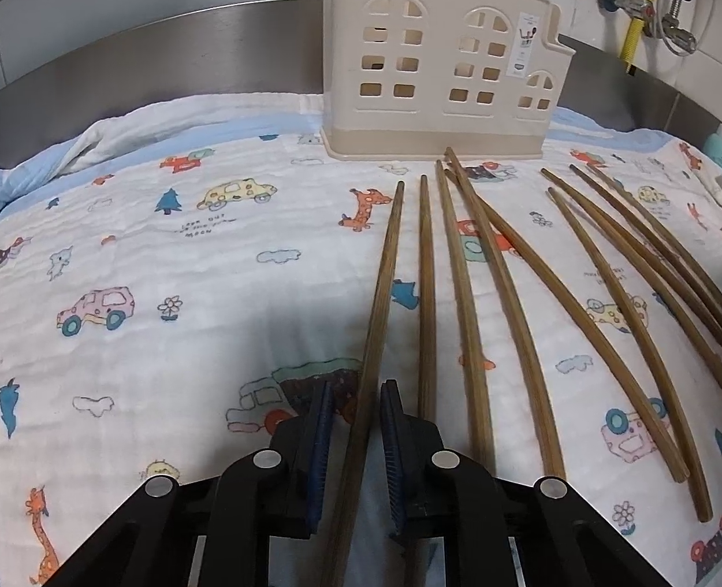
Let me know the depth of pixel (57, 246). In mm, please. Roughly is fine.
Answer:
172
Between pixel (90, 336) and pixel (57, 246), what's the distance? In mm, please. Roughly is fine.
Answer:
98
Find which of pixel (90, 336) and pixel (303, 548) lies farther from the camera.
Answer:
pixel (90, 336)
